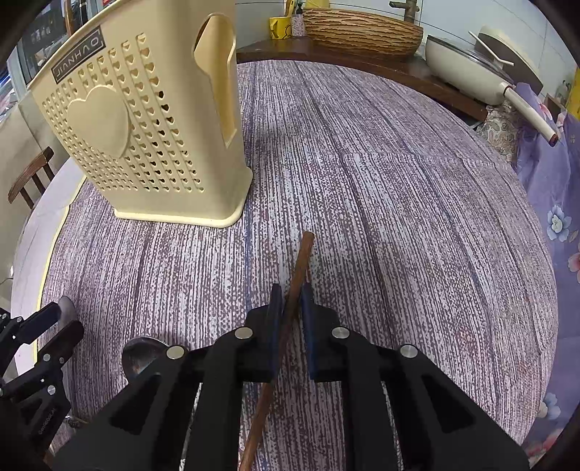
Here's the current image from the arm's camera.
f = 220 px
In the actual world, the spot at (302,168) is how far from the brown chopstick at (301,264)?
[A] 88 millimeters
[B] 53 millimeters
A
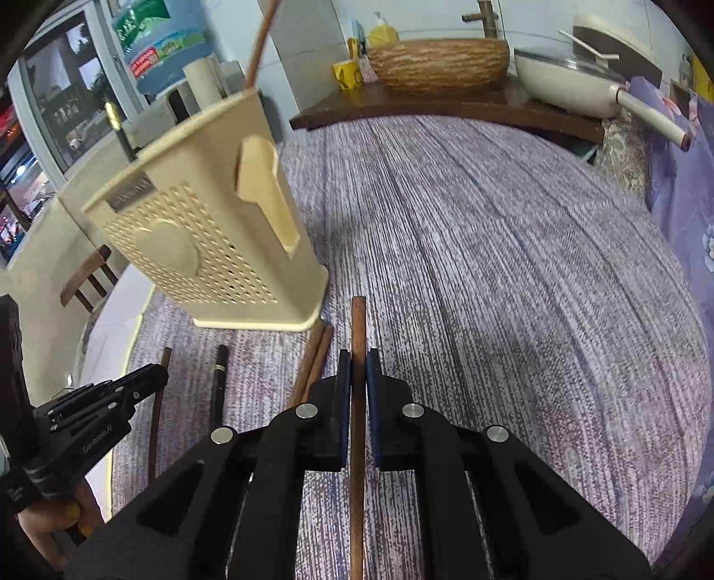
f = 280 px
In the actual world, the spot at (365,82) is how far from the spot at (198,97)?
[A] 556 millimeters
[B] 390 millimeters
A
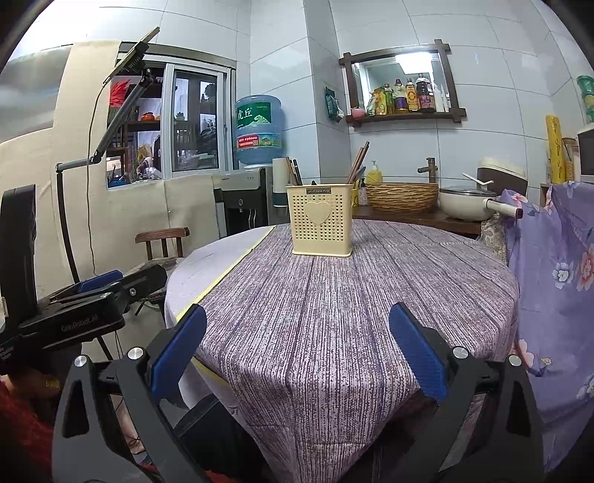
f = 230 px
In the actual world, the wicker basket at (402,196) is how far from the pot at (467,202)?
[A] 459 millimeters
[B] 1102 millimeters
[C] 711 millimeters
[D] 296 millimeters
D
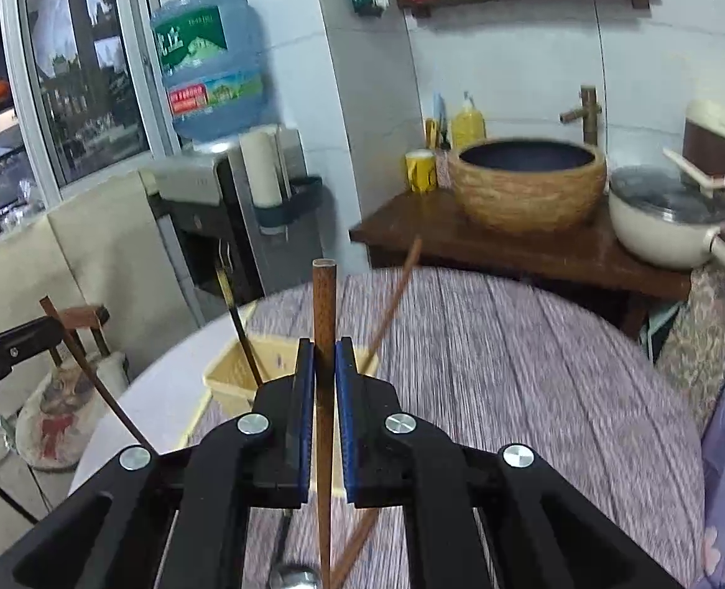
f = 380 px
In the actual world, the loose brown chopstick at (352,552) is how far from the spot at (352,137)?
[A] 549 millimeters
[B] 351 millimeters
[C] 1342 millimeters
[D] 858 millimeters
D
